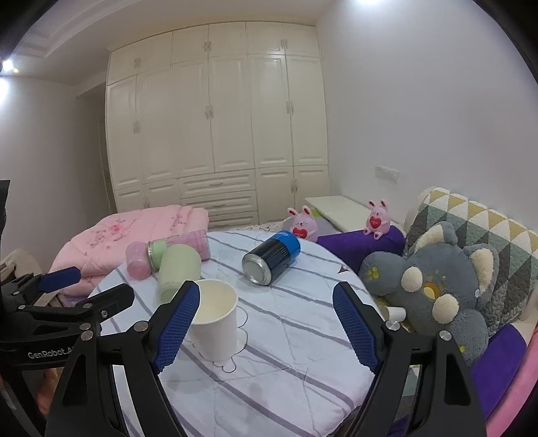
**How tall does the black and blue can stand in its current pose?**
It stands 2.3 inches high.

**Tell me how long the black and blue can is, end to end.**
4.8 inches.

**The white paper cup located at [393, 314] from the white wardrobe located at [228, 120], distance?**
Estimated: 77.4 inches.

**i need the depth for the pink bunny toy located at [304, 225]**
Estimated at 29.2 inches.

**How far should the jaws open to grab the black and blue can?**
Something like 2.5 inches.

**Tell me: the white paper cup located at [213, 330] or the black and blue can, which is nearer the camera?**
The white paper cup sits closer.

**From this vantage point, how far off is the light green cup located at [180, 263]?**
12.6 inches, roughly.

